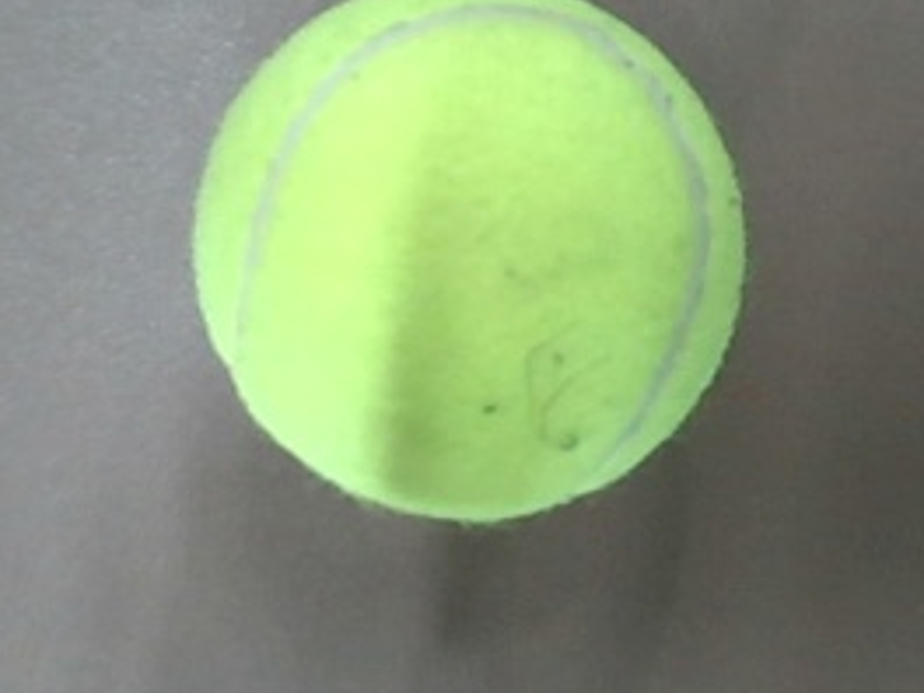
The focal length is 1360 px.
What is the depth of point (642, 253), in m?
0.15
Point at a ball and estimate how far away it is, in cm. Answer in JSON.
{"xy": [470, 250], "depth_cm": 14.6}
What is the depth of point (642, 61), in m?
0.16
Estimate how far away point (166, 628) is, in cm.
20.2
